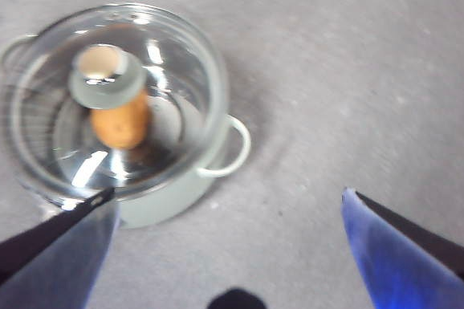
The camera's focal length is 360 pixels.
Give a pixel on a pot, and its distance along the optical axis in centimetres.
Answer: column 161, row 204, 38 cm
